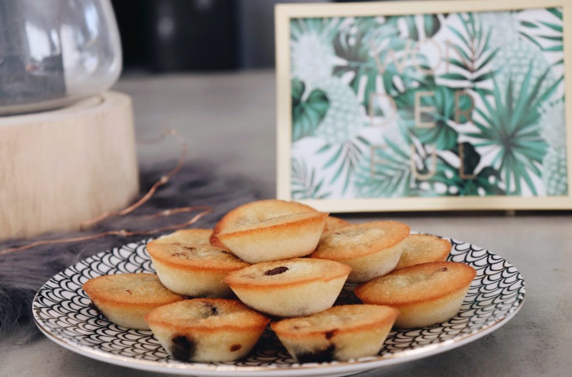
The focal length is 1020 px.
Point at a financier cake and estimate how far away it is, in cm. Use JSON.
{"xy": [337, 332], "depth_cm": 49.4}
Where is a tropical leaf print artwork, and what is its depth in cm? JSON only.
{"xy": [429, 106], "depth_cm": 77.7}
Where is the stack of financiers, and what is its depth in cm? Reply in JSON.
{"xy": [283, 285], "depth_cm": 51.0}
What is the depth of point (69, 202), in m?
0.763
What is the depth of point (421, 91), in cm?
77.8
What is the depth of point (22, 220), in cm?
73.6
